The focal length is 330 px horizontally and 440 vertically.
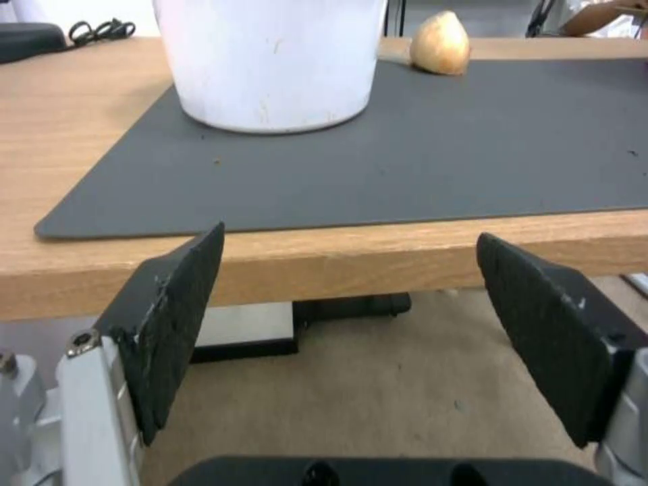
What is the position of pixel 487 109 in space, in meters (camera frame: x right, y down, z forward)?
(0.181, -0.112, 0.360)

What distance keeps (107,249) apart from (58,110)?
0.252 meters

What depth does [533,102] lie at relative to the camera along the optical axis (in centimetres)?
38.1

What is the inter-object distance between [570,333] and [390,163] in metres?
0.183

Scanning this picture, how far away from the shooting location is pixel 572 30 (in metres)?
1.728

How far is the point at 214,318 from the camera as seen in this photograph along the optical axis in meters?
1.101

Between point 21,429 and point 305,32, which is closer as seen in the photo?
point 21,429

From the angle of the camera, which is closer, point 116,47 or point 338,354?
point 116,47

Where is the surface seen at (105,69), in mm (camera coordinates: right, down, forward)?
(-316, -191, 471)

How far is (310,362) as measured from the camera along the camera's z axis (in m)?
1.122

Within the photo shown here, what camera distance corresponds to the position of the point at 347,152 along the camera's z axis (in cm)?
26.5

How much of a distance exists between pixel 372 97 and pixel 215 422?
88.5 centimetres

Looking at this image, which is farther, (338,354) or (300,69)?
(338,354)

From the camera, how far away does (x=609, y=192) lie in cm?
23.0

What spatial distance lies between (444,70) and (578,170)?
251mm

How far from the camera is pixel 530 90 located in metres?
0.427

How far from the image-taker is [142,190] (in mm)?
216
